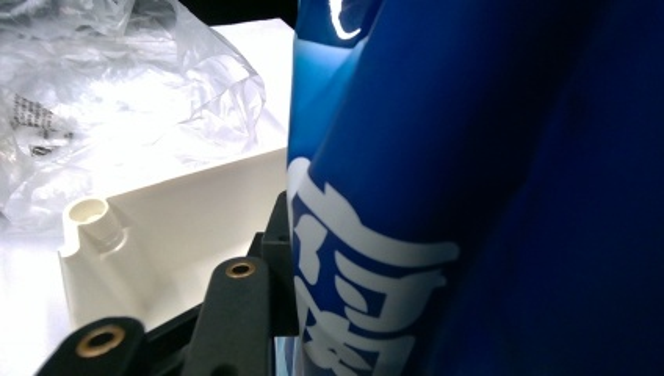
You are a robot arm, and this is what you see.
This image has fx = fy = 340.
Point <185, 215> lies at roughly 208 millimetres from the camera.
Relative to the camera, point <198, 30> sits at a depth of 332 millimetres.
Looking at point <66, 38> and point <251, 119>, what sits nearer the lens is point <251, 119>.
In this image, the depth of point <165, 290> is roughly 222 millimetres.
